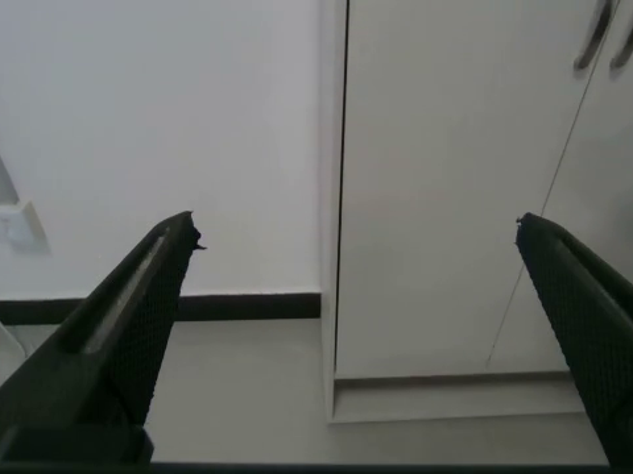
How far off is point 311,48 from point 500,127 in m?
0.306

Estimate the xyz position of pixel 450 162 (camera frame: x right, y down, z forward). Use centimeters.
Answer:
(13.4, -7.5, 43.6)

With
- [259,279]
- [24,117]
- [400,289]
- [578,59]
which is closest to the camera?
[578,59]

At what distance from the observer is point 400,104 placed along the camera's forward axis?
0.397m

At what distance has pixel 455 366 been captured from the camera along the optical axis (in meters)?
0.633

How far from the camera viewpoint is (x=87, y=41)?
59.2 centimetres

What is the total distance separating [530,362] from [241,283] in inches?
20.15

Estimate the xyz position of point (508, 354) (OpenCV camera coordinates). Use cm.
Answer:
(28.2, 17.4, 63.1)

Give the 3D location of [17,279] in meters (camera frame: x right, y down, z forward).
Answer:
(-0.546, 0.079, 0.794)

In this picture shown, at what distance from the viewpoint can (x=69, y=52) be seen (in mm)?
598

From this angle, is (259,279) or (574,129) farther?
(259,279)

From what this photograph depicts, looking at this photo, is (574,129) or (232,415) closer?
(574,129)

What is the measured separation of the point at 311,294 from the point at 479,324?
0.350 meters

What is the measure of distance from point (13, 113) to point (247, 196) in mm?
356

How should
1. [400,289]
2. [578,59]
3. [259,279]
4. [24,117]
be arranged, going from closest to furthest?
[578,59], [400,289], [24,117], [259,279]

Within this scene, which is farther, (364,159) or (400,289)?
(400,289)

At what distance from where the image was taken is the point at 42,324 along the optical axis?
0.848m

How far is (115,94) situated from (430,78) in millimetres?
466

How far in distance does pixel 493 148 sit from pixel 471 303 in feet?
0.714

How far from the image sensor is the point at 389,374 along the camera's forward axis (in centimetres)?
63.0

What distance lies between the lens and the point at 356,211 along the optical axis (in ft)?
1.509

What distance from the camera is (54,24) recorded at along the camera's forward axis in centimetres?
57.9

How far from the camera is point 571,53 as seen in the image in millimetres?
383
